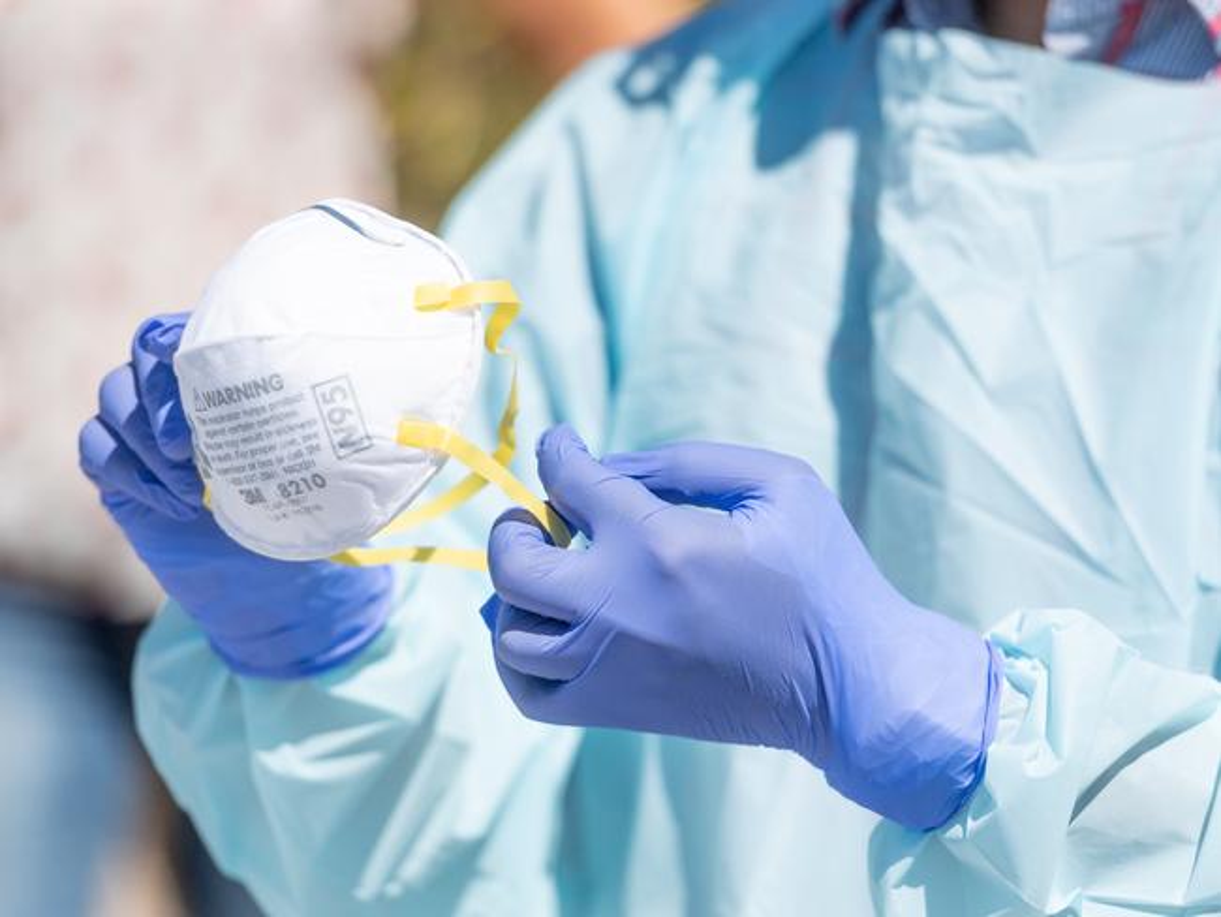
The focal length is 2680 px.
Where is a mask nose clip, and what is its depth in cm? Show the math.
Pixel: (365, 220)
Edge pixels: (316, 203), (410, 237)
Size in the image = sqrt((410 - 316)**2 + (237 - 203)**2) = 100 px
True size ~ 3.7 cm
Depth = focal length * true size / size in the image = 2680 * 3.7 / 100 = 99.2 cm
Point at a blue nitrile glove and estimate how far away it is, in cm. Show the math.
Pixel: (737, 622)
Edge pixels: (500, 521), (989, 735)
Size in the image = sqrt((989 - 500)**2 + (735 - 521)**2) = 534 px
True size ~ 19.4 cm
Depth = focal length * true size / size in the image = 2680 * 19.4 / 534 = 97.4 cm
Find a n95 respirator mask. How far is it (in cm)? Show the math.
Pixel: (340, 386)
Edge pixels: (325, 555), (355, 205)
Size in the image = sqrt((355 - 325)**2 + (555 - 205)**2) = 351 px
True size ~ 12.6 cm
Depth = focal length * true size / size in the image = 2680 * 12.6 / 351 = 96.2 cm
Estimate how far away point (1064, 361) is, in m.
1.091
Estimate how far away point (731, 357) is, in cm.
117.3
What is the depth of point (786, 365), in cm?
116.1
